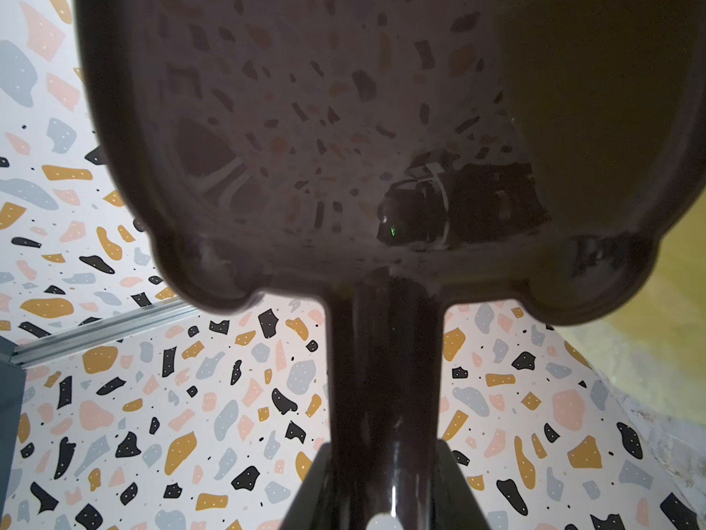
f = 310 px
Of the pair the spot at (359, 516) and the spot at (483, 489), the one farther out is the spot at (483, 489).
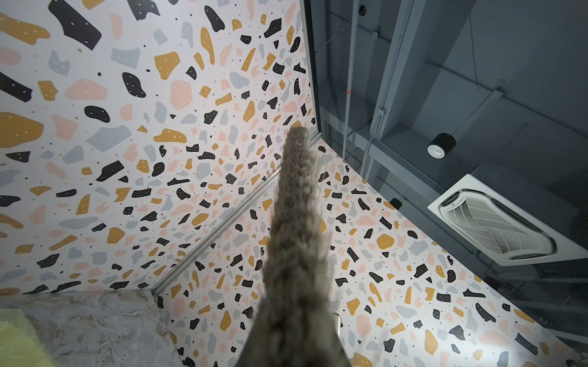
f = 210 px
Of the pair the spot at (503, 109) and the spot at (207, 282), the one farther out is the spot at (503, 109).
